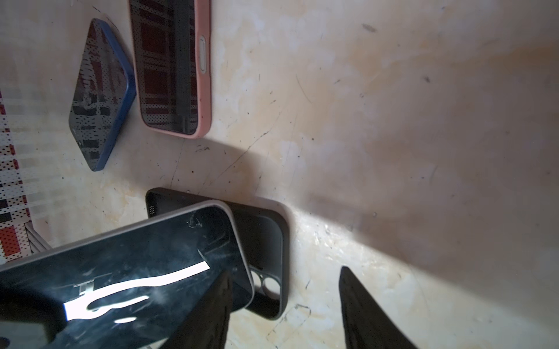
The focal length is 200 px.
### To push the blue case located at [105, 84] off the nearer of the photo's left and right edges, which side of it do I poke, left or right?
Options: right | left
right

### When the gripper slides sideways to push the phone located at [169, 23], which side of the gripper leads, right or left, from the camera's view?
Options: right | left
left

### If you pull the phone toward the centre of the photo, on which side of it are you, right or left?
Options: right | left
right

